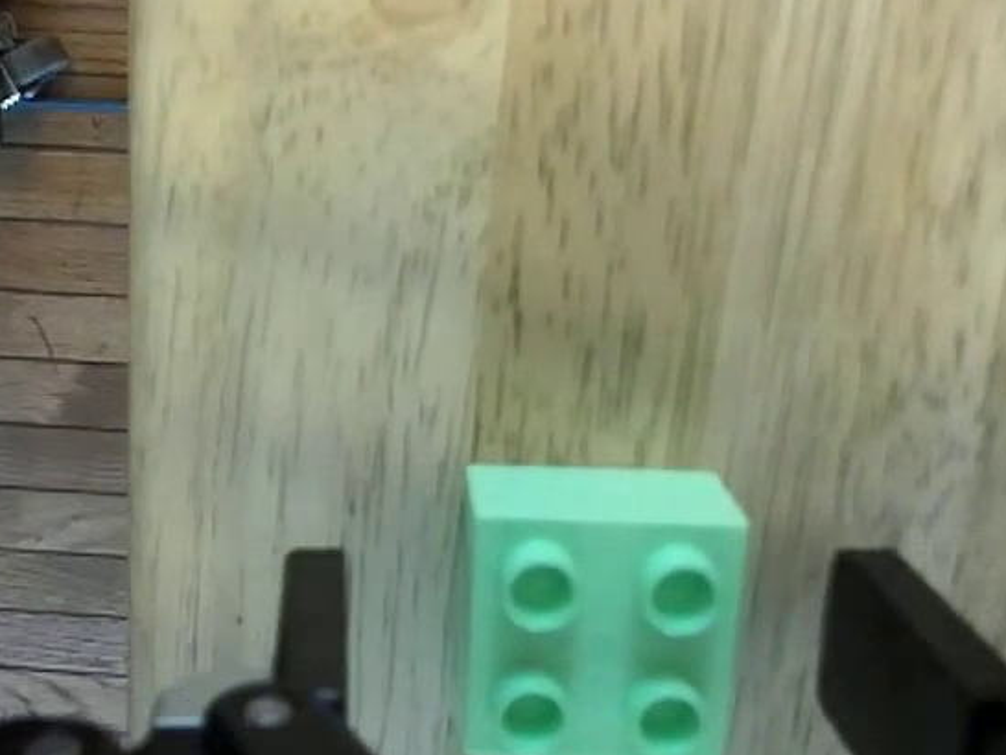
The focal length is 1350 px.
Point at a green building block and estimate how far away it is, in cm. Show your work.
Location: (603, 549)
Edge pixels: (467, 611), (739, 619)
Size in pixels = √((739 - 467)² + (619 - 611)²) = 272 px
Real size ≈ 3.1 cm
Distance = focal length · real size / size in pixels = 1350 · 3.1 / 272 = 15.4 cm
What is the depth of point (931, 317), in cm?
16.6
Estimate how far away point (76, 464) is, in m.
1.19
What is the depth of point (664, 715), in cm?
16.1
